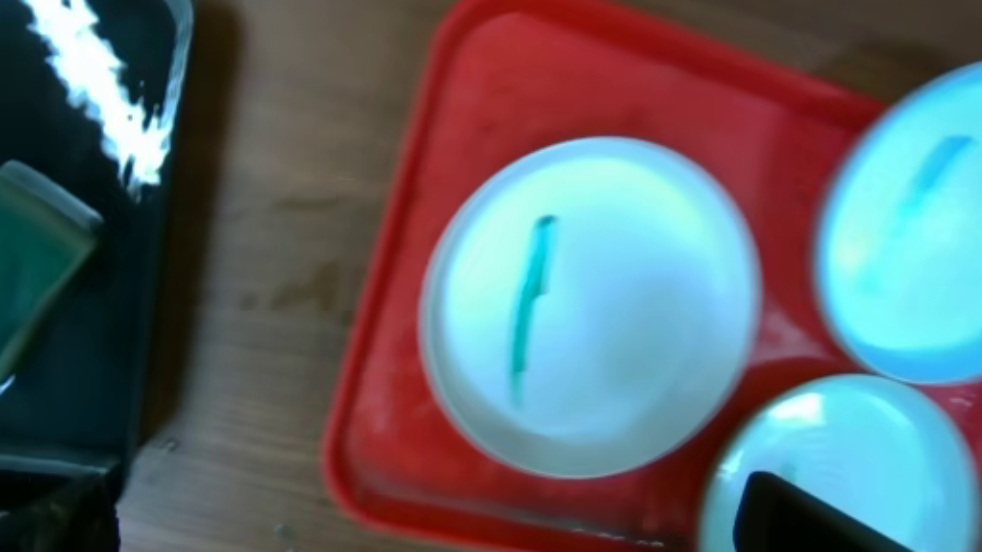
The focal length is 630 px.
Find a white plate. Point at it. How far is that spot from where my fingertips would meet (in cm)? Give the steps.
Where the fingertips would meet: at (422, 509), depth ≈ 9.5 cm
White plate: at (591, 298), depth ≈ 34.6 cm
Ahead = object depth − fingertip depth = 34.6 − 9.5 = 25.1 cm
Right of the fingertips ≈ 9.1 cm
Down from the fingertips ≈ -2.9 cm
Total distance = √(ahead² + right² + down²) = √(25.1² + 9.1² + (-2.9)²) = 26.9 cm
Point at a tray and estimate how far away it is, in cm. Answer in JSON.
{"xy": [557, 68], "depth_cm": 32.3}
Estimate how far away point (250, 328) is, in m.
0.330
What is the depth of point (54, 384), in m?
0.319
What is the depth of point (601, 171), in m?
0.326
